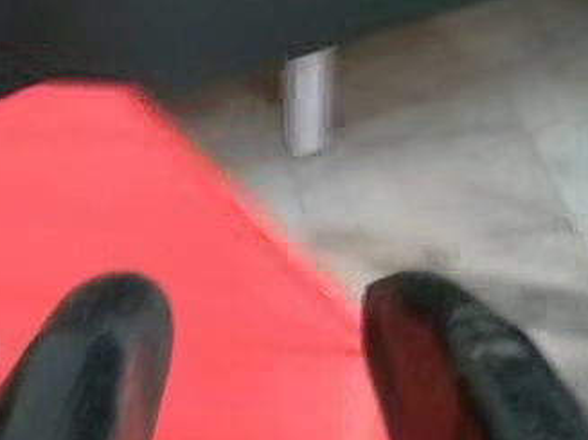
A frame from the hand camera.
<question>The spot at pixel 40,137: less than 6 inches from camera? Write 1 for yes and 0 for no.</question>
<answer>0</answer>
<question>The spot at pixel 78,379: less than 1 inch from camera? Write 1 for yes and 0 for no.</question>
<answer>0</answer>
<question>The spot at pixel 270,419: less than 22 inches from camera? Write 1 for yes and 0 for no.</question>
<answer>1</answer>
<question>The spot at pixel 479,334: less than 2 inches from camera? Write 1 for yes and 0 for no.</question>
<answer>0</answer>
